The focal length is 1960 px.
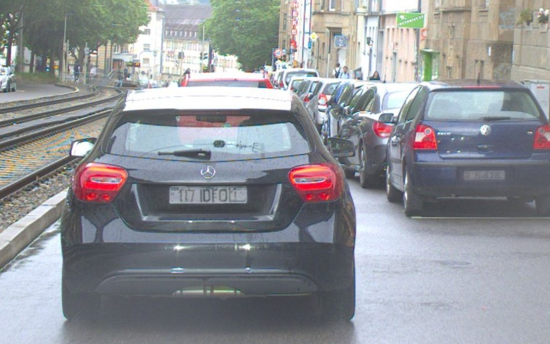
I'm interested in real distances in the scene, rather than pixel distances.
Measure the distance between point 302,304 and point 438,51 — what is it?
59.4 meters

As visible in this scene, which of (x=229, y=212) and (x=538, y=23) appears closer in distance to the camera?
(x=229, y=212)

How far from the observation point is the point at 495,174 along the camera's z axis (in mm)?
20431

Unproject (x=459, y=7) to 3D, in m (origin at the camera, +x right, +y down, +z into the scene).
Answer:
(5.70, -5.03, 60.44)

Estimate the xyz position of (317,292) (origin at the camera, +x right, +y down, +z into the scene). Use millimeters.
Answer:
(237, 670, 11045)

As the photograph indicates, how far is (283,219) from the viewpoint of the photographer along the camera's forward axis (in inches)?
435

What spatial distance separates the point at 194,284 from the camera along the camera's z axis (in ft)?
36.3

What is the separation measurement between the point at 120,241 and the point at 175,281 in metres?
0.39

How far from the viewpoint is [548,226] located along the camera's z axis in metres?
19.9

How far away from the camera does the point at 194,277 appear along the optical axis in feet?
36.3

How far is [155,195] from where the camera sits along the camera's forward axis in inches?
437

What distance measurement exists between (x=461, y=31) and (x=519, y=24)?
11.4 metres

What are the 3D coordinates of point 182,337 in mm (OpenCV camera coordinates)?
(-527, 937, 11238)

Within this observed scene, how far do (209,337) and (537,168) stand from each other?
9725mm

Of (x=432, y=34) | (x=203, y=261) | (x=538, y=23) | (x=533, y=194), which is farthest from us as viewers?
(x=432, y=34)

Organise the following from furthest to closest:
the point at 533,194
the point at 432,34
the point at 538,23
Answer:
the point at 432,34 > the point at 538,23 > the point at 533,194

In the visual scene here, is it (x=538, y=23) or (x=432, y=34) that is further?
(x=432, y=34)

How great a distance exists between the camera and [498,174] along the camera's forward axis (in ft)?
66.9

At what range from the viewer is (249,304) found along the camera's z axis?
36.8ft

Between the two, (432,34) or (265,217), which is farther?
(432,34)

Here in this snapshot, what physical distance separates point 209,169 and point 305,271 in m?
0.79

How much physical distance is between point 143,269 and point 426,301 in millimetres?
3020

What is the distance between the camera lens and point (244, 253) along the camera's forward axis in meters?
11.0
